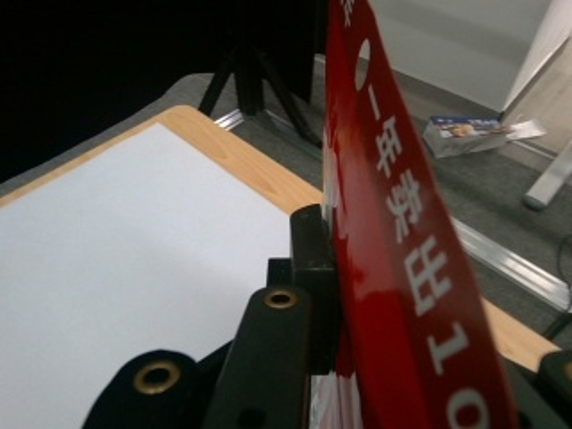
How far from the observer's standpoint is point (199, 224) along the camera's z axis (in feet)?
1.361

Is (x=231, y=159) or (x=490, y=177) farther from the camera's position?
(x=490, y=177)

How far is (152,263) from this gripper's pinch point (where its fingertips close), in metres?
0.310

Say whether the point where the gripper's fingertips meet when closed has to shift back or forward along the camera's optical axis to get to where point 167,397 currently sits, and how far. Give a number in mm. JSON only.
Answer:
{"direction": "back", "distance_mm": 58}

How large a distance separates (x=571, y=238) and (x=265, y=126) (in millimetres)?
1089

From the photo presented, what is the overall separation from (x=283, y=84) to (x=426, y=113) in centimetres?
56.2

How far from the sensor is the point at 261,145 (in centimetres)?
145.3

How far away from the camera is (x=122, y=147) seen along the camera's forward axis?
0.499 meters

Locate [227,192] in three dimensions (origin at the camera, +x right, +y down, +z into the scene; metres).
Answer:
(-0.066, -0.025, 0.444)

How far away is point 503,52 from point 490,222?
0.599 m

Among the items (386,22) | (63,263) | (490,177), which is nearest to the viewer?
(63,263)

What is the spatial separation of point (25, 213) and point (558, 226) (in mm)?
1341

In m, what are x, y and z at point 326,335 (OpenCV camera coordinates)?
(0.009, 0.027, 0.086)

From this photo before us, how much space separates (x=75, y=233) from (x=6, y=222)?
8.4 cm

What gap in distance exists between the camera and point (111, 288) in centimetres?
36.8

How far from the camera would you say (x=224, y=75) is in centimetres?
140.5

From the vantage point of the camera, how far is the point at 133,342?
1.099ft

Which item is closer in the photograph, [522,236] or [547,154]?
[522,236]

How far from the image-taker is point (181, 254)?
0.391 metres

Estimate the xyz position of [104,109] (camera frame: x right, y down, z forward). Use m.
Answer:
(-0.506, -0.293, 1.090)

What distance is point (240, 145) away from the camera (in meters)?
0.522

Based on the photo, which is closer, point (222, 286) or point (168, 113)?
point (222, 286)

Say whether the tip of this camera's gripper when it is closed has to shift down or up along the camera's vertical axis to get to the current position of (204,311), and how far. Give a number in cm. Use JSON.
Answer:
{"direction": "down", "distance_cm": 8.1}

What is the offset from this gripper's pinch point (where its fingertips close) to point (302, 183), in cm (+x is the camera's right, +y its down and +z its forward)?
(1.0, -4.5, 36.3)

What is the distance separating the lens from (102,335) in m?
0.340

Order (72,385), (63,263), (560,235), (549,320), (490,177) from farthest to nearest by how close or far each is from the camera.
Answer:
1. (490,177)
2. (560,235)
3. (549,320)
4. (63,263)
5. (72,385)

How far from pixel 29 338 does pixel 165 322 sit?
11.8 centimetres
